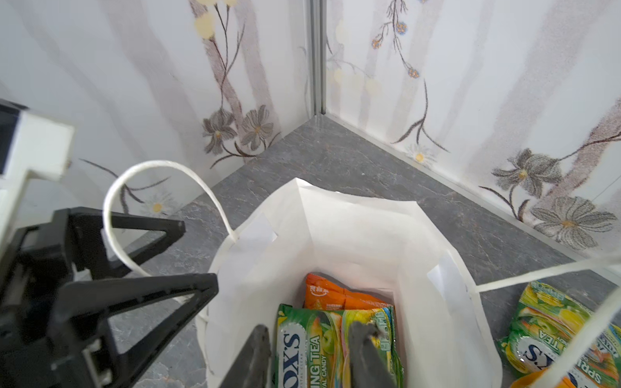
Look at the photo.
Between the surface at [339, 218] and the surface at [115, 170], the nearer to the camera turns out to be the surface at [339, 218].
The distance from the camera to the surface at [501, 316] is 42.0 centimetres.
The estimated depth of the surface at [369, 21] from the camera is 54.2 centimetres.
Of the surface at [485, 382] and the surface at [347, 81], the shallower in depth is the surface at [485, 382].
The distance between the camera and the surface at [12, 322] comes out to 11.7 centimetres.
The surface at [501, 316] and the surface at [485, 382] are 32.9 centimetres apart.
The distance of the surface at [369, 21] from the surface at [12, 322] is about 62.8 centimetres.
